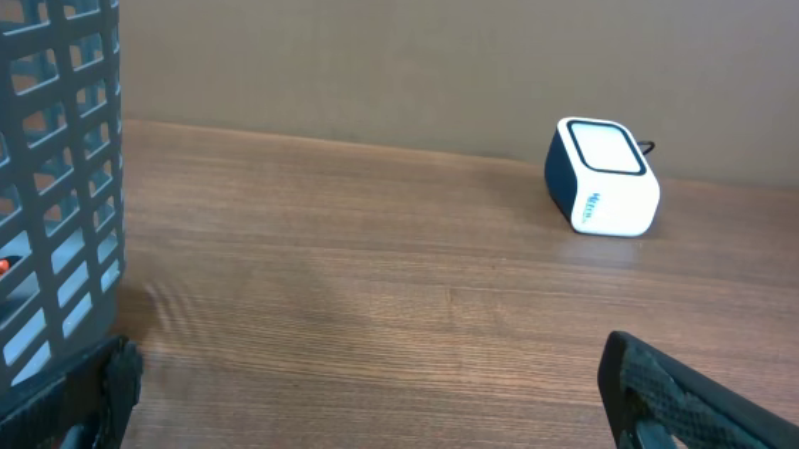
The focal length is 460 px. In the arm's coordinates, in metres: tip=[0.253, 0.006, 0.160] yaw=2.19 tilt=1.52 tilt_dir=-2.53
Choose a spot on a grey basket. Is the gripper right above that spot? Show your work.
Grey basket: pixel (17, 49)
Going straight down, the gripper lands: below the image
Error right in the image ~ -0.132 m
Error up in the image ~ 0.105 m
Image right, in the arm's axes = (cos(yaw), sin(yaw)) = (cos(2.19), sin(2.19)) = (-0.580, 0.814)
Image up, in the arm's axes = (-sin(yaw), cos(yaw)) = (-0.814, -0.580)
Move = error right * image right + error up * image up = -0.132 * (-0.580, 0.814) + 0.105 * (-0.814, -0.580) = (-0.009, -0.168) m
Goal = tip + move = (0.253, 0.006) + (-0.009, -0.168) = (0.244, -0.162) m
Length of the move = sqrt((-0.009)**2 + (-0.168)**2) = 0.168 m
Lined up (within 0.02 m)? 0.168 >= 0.02, so no
